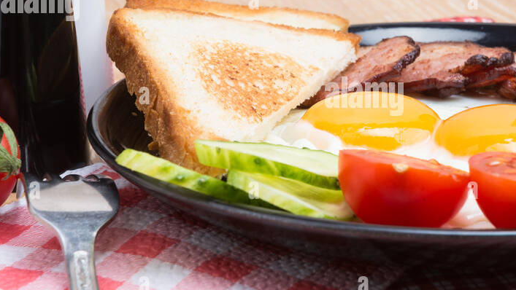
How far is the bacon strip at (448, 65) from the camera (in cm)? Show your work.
Edge pixels: (383, 79), (513, 55)
Real span ≈ 4.6 cm
Span in the image = √((513 − 383)² + (79 − 55)²) = 132 px
Focal length ≈ 1290 px
Distance = focal length × real span ÷ span in the image = 1290 × 4.6 ÷ 132 = 45.0 cm
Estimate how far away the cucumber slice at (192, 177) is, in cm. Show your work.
Edge pixels: (121, 153), (267, 206)
Real span ≈ 4.3 cm
Span in the image = √((267 − 121)² + (206 − 153)²) = 155 px
Distance = focal length × real span ÷ span in the image = 1290 × 4.3 ÷ 155 = 35.8 cm
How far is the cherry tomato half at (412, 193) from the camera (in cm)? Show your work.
Edge pixels: (338, 179), (467, 193)
Real span ≈ 3.4 cm
Span in the image = √((467 − 338)² + (193 − 179)²) = 130 px
Distance = focal length × real span ÷ span in the image = 1290 × 3.4 ÷ 130 = 33.7 cm
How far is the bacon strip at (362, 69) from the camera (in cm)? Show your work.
Edge pixels: (303, 106), (419, 46)
Real span ≈ 4.6 cm
Span in the image = √((419 − 303)² + (106 − 46)²) = 131 px
Distance = focal length × real span ÷ span in the image = 1290 × 4.6 ÷ 131 = 45.3 cm
